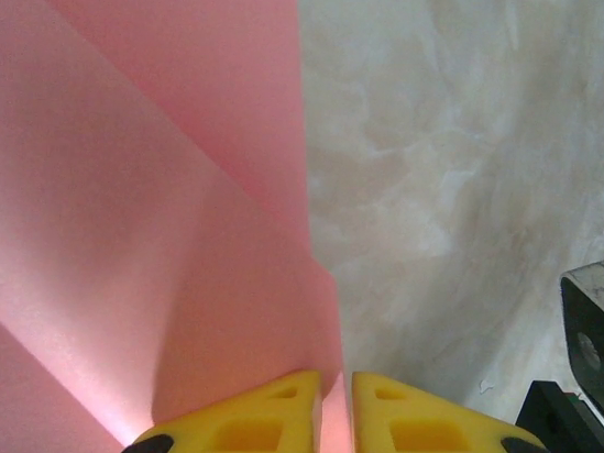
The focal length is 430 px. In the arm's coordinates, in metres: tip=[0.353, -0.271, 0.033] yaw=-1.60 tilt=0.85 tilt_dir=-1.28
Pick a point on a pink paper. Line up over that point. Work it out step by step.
Pink paper: at (156, 290)
Going straight down, the gripper lands at: (287, 365)
Error right in the image ~ -0.033 m
Error up in the image ~ 0.030 m
Image right, in the arm's axes = (cos(yaw), sin(yaw)) = (cos(-1.60), sin(-1.60)) = (-0.029, -1.000)
Image up, in the arm's axes = (-sin(yaw), cos(yaw)) = (1.000, -0.029)
Move = error right * image right + error up * image up = -0.033 * (-0.029, -1.000) + 0.030 * (1.000, -0.029) = (0.031, 0.032) m
Target = tip + move = (0.353, -0.271) + (0.031, 0.032) = (0.384, -0.239) m
Distance to move = sqrt(0.031**2 + 0.032**2) = 0.045 m
Lined up already (within 0.02 m)? 0.045 >= 0.02, so no
